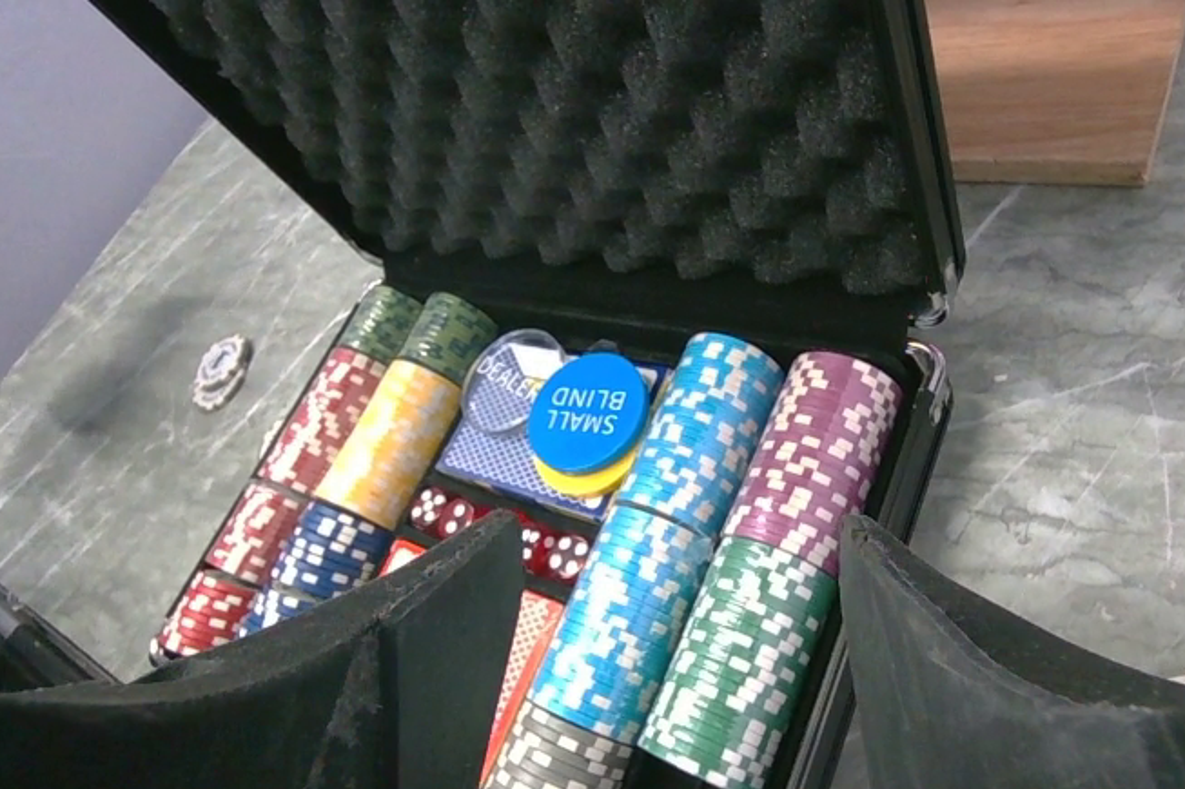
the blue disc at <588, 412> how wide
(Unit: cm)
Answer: Just about 5.0 centimeters.
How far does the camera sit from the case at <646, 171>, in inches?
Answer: Depth: 10.5 inches.
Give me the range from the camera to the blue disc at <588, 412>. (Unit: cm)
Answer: 29.6 centimeters from the camera.
